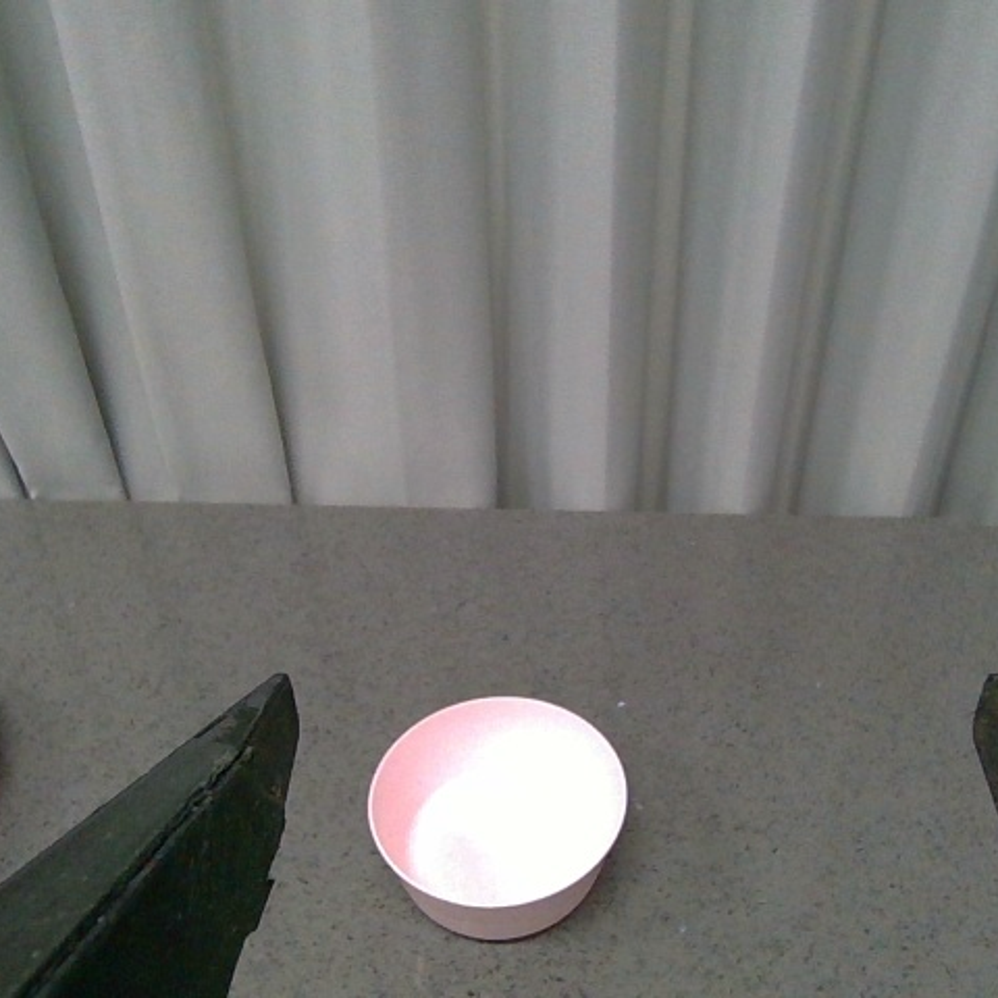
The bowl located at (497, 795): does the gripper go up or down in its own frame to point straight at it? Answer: down
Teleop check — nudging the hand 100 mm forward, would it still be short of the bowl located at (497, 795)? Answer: Yes
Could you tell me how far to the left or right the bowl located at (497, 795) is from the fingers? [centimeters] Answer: left by 3.8
